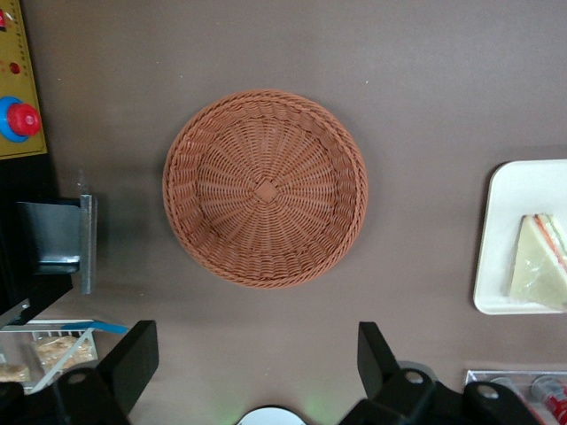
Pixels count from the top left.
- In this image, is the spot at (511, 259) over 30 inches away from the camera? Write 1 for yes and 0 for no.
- 0
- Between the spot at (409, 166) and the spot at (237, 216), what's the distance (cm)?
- 27.7 centimetres
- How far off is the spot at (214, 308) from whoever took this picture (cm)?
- 62.0 centimetres
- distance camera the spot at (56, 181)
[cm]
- 55.3 centimetres
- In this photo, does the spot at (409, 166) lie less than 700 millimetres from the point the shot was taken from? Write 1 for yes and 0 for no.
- 1
